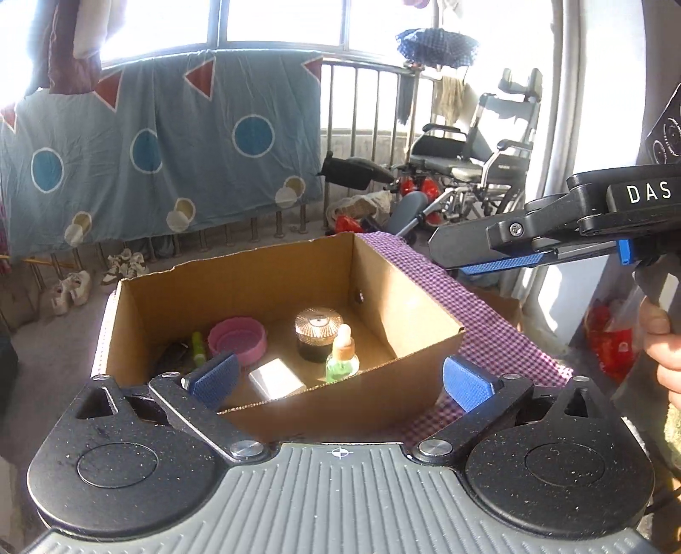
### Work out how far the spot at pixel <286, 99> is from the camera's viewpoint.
4.4 ft.

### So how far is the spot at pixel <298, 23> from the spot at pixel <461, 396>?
6.3 ft.

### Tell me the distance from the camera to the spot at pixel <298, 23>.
4.3 ft.

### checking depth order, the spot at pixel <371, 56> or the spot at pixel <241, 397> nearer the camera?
The spot at pixel <241, 397>.

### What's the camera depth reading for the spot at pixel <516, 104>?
4.1 ft.

